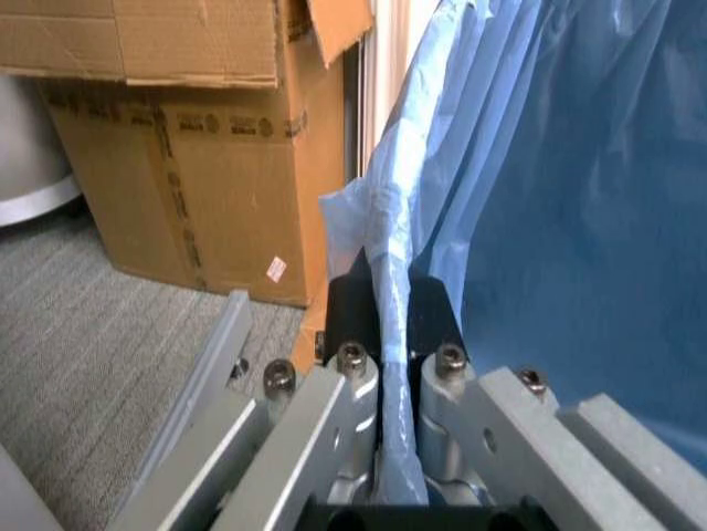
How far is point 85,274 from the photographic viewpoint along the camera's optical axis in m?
0.870

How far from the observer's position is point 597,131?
181 mm

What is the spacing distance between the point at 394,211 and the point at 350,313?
2.7 cm

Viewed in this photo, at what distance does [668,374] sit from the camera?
0.197 meters

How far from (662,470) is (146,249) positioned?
92.4 cm

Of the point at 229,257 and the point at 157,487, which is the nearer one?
the point at 157,487

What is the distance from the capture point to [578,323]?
0.716 ft

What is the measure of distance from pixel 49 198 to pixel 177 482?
1.161 meters

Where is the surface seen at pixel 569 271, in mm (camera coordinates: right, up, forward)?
(132, -2, 213)

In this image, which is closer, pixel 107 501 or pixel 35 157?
pixel 107 501

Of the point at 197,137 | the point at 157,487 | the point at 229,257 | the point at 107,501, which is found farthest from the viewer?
the point at 229,257

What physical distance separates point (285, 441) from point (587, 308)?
0.698ft

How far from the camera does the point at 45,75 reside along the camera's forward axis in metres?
0.620

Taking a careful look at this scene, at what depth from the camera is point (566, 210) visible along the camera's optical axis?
0.202 m

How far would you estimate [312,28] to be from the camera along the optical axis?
634 millimetres

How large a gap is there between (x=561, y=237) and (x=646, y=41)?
0.263 ft

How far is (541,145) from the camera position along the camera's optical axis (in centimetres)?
19.1

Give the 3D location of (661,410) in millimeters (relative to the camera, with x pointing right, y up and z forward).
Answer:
(176, -61, 201)

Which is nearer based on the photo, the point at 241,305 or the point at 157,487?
the point at 157,487

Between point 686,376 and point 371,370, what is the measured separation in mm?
203

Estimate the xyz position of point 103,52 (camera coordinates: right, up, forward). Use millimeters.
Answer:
(-405, 263, 582)

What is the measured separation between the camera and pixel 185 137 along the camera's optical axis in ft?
2.160

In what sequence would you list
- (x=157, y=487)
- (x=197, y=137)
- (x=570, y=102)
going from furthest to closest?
(x=197, y=137) → (x=570, y=102) → (x=157, y=487)
